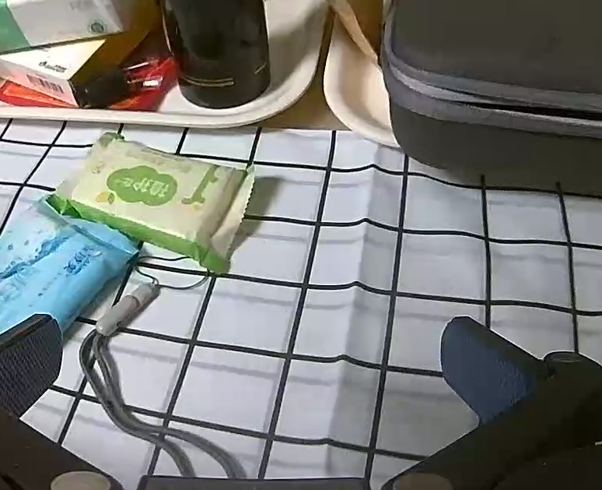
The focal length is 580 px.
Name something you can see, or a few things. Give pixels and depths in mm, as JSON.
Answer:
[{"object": "green wipes pack", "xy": [157, 199], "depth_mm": 309}, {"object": "grey zip case", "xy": [558, 75], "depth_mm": 259}, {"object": "cream tray", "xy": [293, 75], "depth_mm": 379}, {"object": "grey lanyard", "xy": [127, 308], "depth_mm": 289}, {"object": "blue wipes pack", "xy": [25, 273], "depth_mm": 289}]

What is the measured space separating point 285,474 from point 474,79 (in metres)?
0.198

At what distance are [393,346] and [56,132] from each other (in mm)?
271

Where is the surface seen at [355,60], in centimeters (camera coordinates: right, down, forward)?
(3.9, -12.5, 38.4)

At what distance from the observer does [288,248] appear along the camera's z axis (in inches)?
12.17

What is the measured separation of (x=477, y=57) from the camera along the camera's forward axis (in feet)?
0.893

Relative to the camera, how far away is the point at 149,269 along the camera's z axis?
30.6 centimetres

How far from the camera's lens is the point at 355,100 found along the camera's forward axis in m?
0.363

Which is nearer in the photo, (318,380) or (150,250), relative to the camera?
(318,380)

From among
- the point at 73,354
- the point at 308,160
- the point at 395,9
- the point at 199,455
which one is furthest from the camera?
the point at 308,160

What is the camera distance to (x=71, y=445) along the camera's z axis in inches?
9.76

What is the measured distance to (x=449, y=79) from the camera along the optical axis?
0.265 m

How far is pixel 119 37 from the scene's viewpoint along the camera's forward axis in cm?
38.0

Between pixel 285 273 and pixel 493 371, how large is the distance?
19.8 cm

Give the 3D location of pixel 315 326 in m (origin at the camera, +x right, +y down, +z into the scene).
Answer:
(0.007, 0.039, 0.280)

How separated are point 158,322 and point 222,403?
2.23 inches

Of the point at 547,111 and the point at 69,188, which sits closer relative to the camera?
the point at 547,111

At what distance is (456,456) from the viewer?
6.7 cm
